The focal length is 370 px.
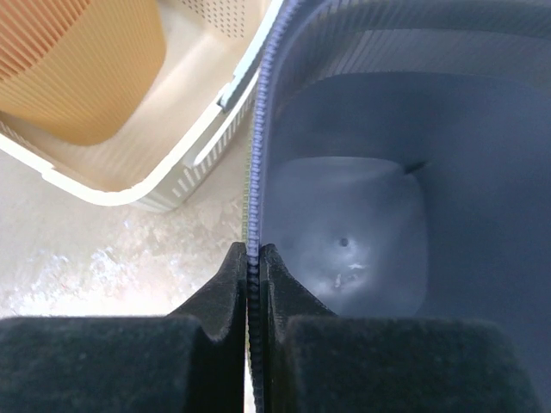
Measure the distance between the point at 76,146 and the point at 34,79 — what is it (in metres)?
0.19

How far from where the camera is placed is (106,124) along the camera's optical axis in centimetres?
43.8

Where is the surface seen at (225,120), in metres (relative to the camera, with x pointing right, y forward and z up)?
(-0.045, 0.329, 0.077)

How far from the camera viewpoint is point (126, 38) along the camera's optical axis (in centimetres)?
36.3

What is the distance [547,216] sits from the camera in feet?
0.78

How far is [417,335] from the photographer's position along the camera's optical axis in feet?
0.11

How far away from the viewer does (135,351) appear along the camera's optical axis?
1.26 inches

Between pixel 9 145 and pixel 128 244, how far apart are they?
0.614ft

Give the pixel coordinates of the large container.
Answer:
[437, 198]

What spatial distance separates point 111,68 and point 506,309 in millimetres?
401

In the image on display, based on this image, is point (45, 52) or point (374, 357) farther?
point (45, 52)

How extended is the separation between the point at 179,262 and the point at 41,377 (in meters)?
0.45

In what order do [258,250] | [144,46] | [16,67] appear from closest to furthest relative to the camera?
[258,250]
[16,67]
[144,46]

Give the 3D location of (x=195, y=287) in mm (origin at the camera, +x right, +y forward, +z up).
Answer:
(-100, 460, -102)

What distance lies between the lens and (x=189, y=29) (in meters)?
0.49

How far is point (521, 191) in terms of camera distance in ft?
0.81

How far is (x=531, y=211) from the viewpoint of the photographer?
243 mm

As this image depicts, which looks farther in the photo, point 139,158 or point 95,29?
point 139,158
